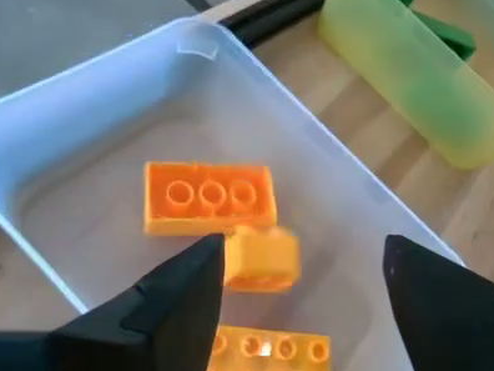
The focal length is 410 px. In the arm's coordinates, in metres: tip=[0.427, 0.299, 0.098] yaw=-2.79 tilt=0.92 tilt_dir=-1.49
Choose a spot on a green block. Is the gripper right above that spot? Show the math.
Green block: pixel (459, 39)
Where the gripper would land: (237, 319)
Error right in the image ~ 0.169 m
Error up in the image ~ 0.226 m
Image right, in the arm's axes = (cos(yaw), sin(yaw)) = (cos(-2.79), sin(-2.79)) = (-0.939, -0.344)
Image up, in the arm's axes = (-sin(yaw), cos(yaw)) = (0.344, -0.939)
Move = error right * image right + error up * image up = 0.169 * (-0.939, -0.344) + 0.226 * (0.344, -0.939) = (-0.081, -0.270) m
New position = tip + move = (0.427, 0.299) + (-0.081, -0.270) = (0.346, 0.029) m
Distance to move = sqrt((-0.081)**2 + (-0.270)**2) = 0.282 m
Lined up (within 0.02 m)? 0.282 >= 0.02, so no
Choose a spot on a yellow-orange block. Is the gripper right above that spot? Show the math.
Yellow-orange block: pixel (262, 250)
Where the gripper would land: (237, 319)
Error right in the image ~ 0.009 m
Error up in the image ~ 0.030 m
Image right, in the arm's axes = (cos(yaw), sin(yaw)) = (cos(-2.79), sin(-2.79)) = (-0.939, -0.344)
Image up, in the arm's axes = (-sin(yaw), cos(yaw)) = (0.344, -0.939)
Move = error right * image right + error up * image up = 0.009 * (-0.939, -0.344) + 0.030 * (0.344, -0.939) = (0.002, -0.031) m
New position = tip + move = (0.427, 0.299) + (0.002, -0.031) = (0.429, 0.268) m
Distance to move = sqrt(0.002**2 + (-0.031)**2) = 0.031 m
Lined up (within 0.02 m)? 0.031 >= 0.02, so no
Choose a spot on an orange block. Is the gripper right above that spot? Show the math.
Orange block: pixel (203, 197)
Where the gripper would land: (237, 319)
Error right in the image ~ -0.020 m
Error up in the image ~ 0.055 m
Image right, in the arm's axes = (cos(yaw), sin(yaw)) = (cos(-2.79), sin(-2.79)) = (-0.939, -0.344)
Image up, in the arm's axes = (-sin(yaw), cos(yaw)) = (0.344, -0.939)
Move = error right * image right + error up * image up = -0.020 * (-0.939, -0.344) + 0.055 * (0.344, -0.939) = (0.038, -0.045) m
New position = tip + move = (0.427, 0.299) + (0.038, -0.045) = (0.465, 0.254) m
Distance to move = sqrt(0.038**2 + (-0.045)**2) = 0.059 m
Lined up (within 0.02 m)? 0.059 >= 0.02, so no
